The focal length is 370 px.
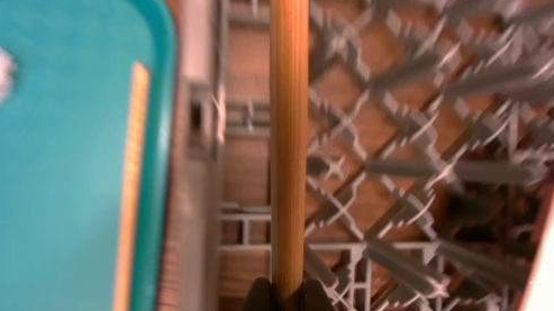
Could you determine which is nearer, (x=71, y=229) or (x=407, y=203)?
(x=71, y=229)

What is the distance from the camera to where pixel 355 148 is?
0.777 ft

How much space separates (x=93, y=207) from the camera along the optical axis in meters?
0.22

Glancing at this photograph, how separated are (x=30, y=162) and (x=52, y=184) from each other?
18mm

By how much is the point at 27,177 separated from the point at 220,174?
11.2cm

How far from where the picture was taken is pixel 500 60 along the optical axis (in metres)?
0.25

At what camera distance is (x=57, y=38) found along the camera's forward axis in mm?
218

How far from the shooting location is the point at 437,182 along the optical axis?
0.796 ft

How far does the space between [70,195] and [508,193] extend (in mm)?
288

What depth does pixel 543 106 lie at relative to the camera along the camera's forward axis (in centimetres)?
25.3

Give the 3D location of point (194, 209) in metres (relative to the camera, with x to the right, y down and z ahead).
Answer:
(-0.030, 0.020, 0.136)

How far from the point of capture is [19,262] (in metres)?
0.21

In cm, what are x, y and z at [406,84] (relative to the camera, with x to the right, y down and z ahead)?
(8.6, -4.7, 23.9)

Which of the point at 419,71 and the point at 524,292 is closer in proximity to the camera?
the point at 524,292

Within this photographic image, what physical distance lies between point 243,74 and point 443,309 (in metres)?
0.21

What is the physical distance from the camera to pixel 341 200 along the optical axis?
235 mm

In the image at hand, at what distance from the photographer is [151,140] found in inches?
8.76

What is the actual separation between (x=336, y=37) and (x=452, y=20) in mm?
83

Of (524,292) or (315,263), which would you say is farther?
(315,263)

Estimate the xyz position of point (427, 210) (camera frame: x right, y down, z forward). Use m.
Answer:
(0.103, 0.038, 0.245)

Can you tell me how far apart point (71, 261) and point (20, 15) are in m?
0.15
